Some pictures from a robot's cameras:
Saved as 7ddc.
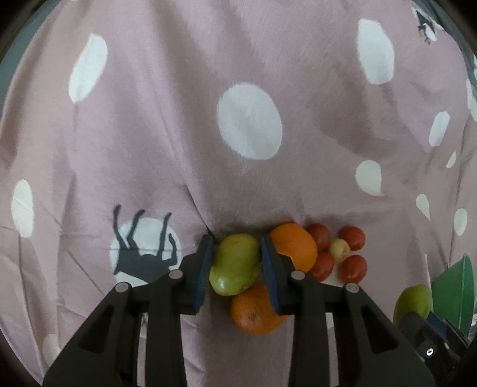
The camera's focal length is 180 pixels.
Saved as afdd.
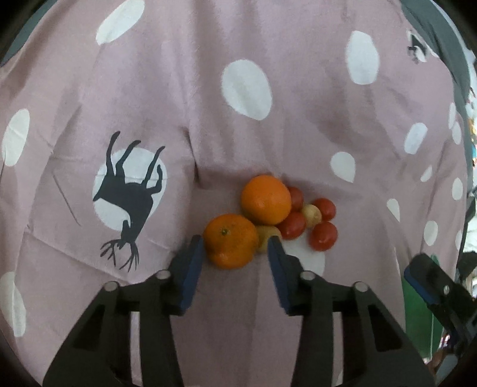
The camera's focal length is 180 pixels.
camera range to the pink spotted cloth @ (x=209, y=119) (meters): 0.14
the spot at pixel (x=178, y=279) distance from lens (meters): 0.08
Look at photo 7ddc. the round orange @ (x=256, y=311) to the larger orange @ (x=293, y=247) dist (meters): 0.05
